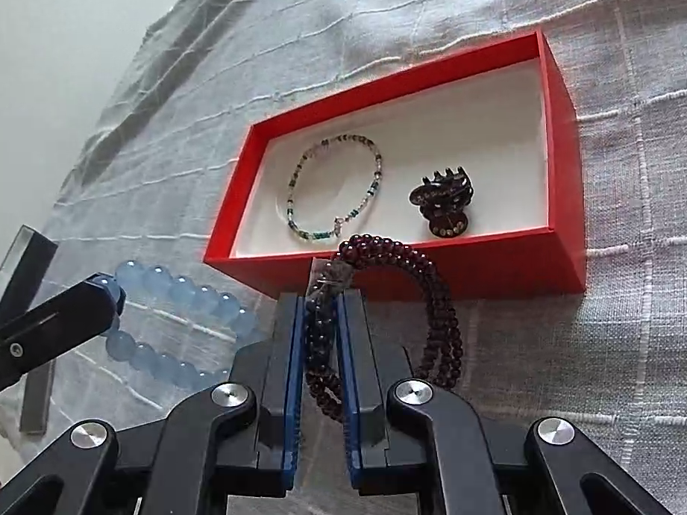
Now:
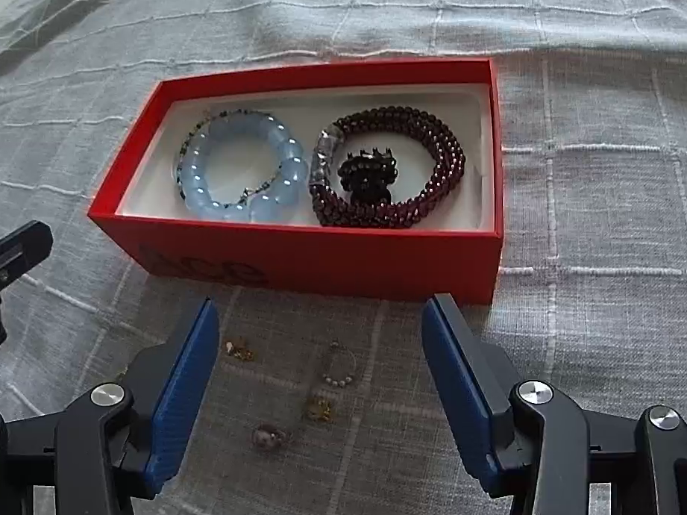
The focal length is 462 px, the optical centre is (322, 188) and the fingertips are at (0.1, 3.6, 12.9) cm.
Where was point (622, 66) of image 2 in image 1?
out of view
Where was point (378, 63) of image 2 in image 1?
[450, 57]
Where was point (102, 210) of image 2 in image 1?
[216, 254]
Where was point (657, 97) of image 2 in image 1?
out of view
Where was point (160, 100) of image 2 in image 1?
[255, 141]
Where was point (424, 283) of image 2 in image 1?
[508, 281]
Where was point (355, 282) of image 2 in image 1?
[445, 287]
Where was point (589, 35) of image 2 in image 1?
out of view
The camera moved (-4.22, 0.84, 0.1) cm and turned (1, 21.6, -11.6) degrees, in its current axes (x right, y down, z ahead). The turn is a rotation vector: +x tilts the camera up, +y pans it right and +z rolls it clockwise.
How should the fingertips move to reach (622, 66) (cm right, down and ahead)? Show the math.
In image 1: out of view, so can't triangulate
Depth ≈ 22.6 cm
Right of the camera ≈ 17.8 cm
Down from the camera ≈ -7.3 cm
From the fingertips = (right, down, depth) − fingertips = (17.8, -7.3, 22.6) − (0.1, 3.6, 12.9) = (17.7, -10.9, 9.7) cm
Between the fingers? no
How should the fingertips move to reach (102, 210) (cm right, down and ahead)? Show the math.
In image 1: (216, 254)
Lens distortion: too large to triangulate
Depth ≈ 20.1 cm
Right of the camera ≈ -10.4 cm
Down from the camera ≈ 1.0 cm
From the fingertips = (right, down, depth) − fingertips = (-10.4, 1.0, 20.1) − (0.1, 3.6, 12.9) = (-10.5, -2.6, 7.2) cm
Between the fingers? no
